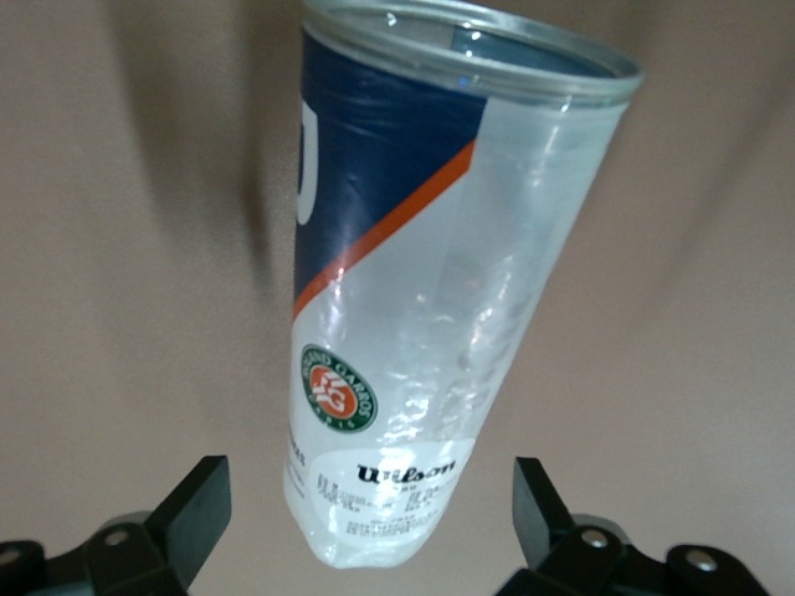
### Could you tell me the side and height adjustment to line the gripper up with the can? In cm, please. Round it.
right 2 centimeters, up 10 centimeters

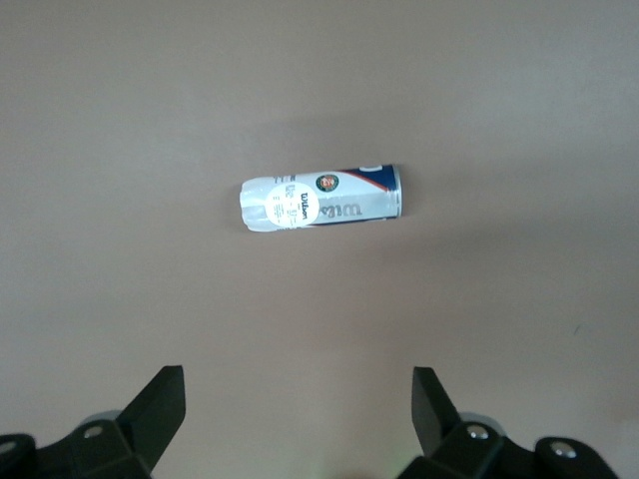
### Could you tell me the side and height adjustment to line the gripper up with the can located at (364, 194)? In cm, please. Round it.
right 6 centimeters, up 10 centimeters

